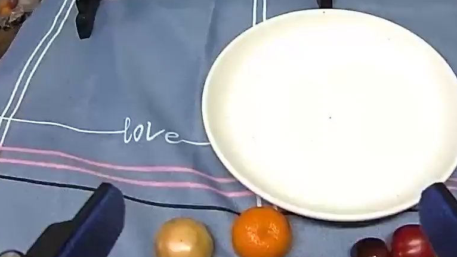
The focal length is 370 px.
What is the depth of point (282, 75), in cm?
39.0
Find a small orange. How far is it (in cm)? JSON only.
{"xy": [262, 237], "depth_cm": 24.9}
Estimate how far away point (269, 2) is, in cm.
49.8
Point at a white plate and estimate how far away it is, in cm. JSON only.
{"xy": [331, 112], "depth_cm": 35.7}
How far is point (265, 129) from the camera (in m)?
0.346
